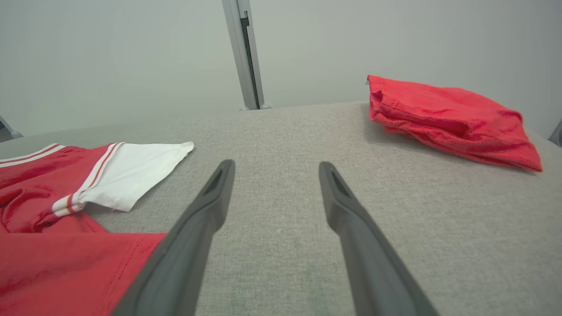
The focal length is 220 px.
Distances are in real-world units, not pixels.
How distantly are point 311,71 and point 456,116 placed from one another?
0.451 m

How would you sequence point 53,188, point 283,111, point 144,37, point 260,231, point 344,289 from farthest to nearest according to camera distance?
point 144,37
point 283,111
point 53,188
point 260,231
point 344,289

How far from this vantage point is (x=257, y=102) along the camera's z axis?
68.4 cm

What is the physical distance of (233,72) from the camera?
61.6 cm

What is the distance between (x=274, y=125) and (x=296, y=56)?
35.7 cm

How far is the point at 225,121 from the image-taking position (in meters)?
0.354

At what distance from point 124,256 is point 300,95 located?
0.594 metres

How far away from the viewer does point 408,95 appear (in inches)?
10.13

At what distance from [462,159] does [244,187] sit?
227mm

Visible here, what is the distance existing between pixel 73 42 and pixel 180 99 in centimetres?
32.9

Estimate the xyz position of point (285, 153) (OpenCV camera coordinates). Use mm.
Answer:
(8, -2, 252)

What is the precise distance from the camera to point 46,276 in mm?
136

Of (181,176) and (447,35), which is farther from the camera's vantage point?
(447,35)

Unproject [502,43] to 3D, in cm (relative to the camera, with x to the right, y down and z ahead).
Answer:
(58.4, -29.0, 52.2)

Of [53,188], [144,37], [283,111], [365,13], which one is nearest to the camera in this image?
[53,188]

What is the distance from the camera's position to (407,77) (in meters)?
0.598

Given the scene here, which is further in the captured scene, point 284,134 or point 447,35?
point 447,35

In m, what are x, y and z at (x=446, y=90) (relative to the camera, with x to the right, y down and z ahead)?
(0.223, -0.085, 0.278)

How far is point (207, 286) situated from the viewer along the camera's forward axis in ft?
0.475

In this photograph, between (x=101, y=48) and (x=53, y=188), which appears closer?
(x=53, y=188)

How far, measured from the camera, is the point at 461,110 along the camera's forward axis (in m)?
0.229

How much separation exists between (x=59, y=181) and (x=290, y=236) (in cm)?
26.9

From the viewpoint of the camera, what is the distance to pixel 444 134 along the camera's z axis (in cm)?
21.2
